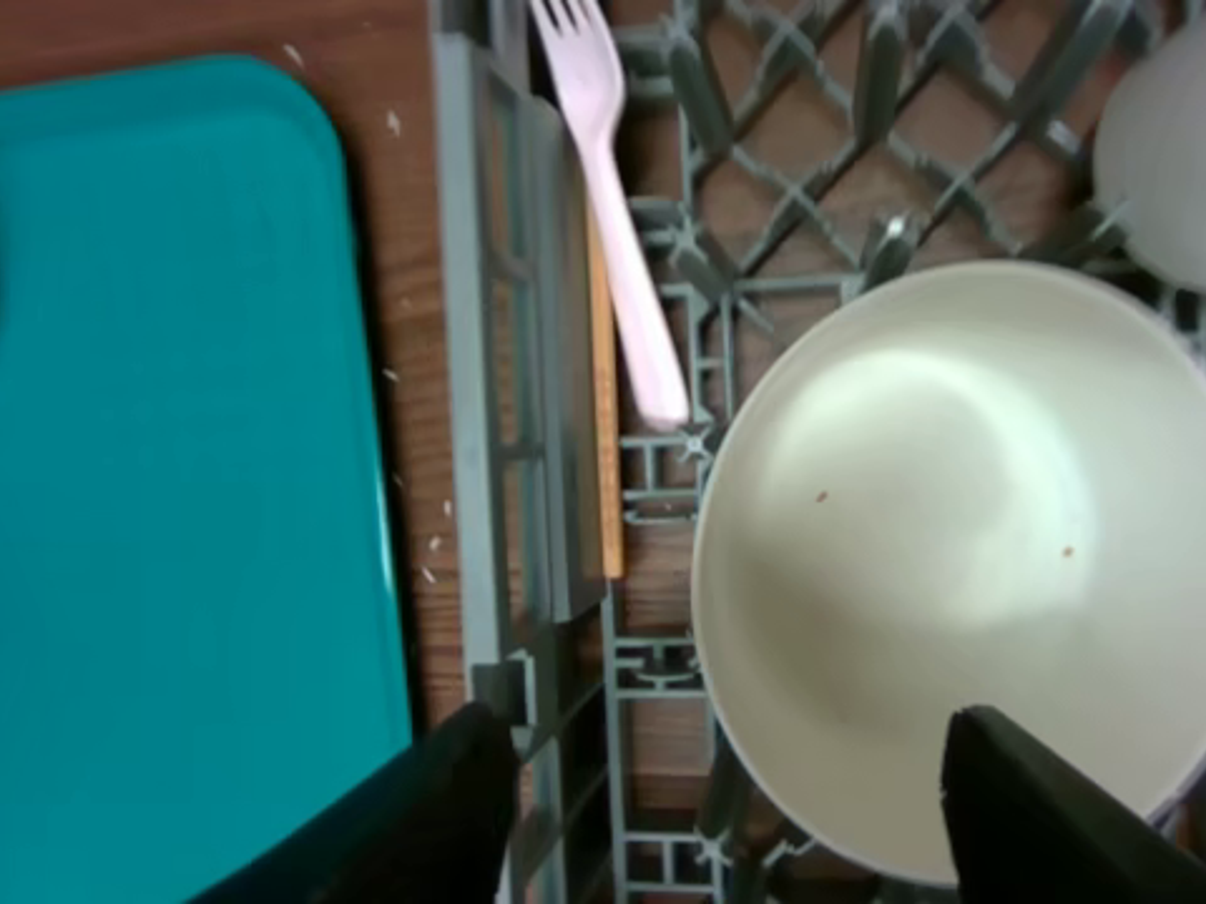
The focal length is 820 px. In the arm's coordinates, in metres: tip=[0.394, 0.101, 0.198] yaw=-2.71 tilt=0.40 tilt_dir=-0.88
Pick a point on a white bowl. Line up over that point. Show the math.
White bowl: pixel (1076, 588)
Where the gripper would land: (775, 569)
Error right in the image: about 0.073 m
Error up in the image: about -0.003 m
Image right, in the arm's axes = (cos(yaw), sin(yaw)) = (cos(-2.71), sin(-2.71)) = (-0.908, -0.418)
Image up, in the arm's axes = (-sin(yaw), cos(yaw)) = (0.418, -0.908)
Move = error right * image right + error up * image up = 0.073 * (-0.908, -0.418) + (-0.003) * (0.418, -0.908) = (-0.068, -0.028) m
Target = tip + move = (0.394, 0.101) + (-0.068, -0.028) = (0.326, 0.073) m
Length of the move = sqrt((-0.068)^2 + (-0.028)^2) = 0.074 m
Already lined up (within 0.02 m)? 0.074 >= 0.02, so no
